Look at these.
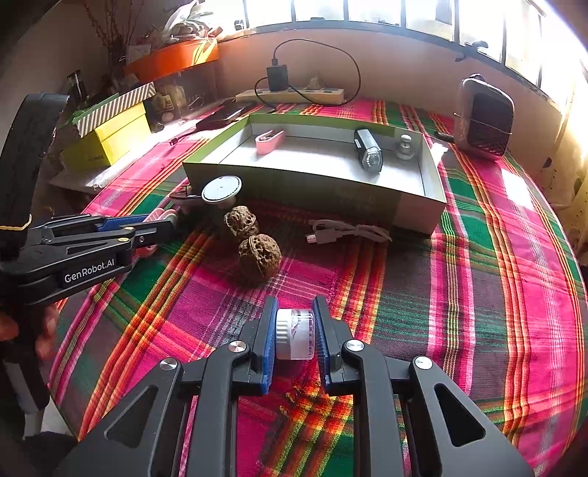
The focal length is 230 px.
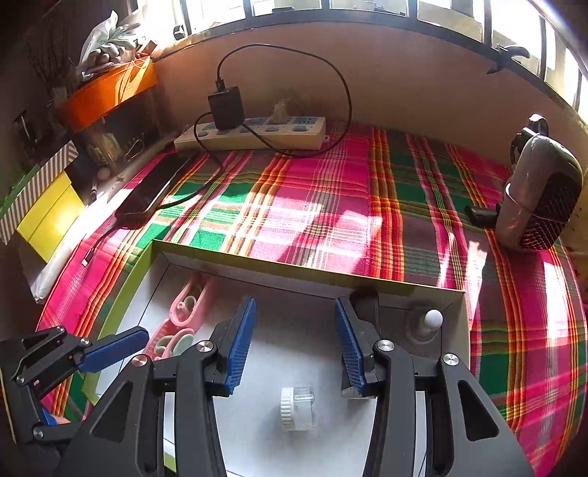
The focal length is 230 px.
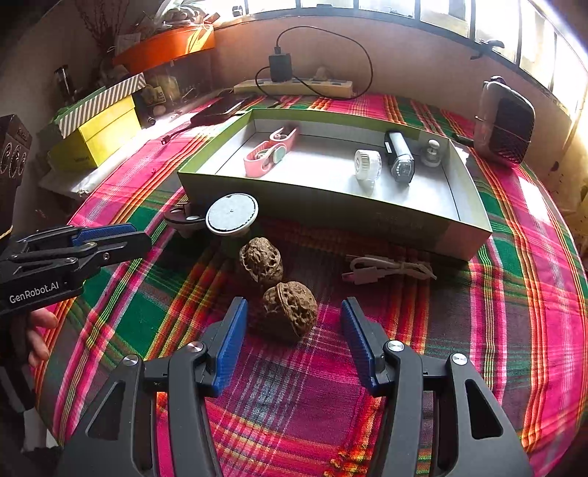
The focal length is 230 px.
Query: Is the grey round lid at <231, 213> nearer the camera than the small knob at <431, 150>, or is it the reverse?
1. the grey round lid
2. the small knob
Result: 1. the grey round lid
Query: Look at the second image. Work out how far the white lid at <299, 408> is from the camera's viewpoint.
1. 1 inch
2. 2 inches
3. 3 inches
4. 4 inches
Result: 4. 4 inches
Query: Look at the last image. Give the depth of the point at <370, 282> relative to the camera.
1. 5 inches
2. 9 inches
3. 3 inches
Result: 1. 5 inches
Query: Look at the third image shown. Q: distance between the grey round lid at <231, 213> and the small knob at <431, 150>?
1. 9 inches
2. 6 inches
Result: 1. 9 inches
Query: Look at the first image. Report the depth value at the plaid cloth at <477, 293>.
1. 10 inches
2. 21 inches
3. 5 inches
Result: 3. 5 inches
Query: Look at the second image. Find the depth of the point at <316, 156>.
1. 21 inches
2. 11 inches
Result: 2. 11 inches
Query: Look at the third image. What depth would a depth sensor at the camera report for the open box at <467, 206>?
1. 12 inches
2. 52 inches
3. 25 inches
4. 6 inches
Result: 4. 6 inches
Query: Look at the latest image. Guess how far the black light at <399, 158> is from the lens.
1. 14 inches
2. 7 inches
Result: 2. 7 inches
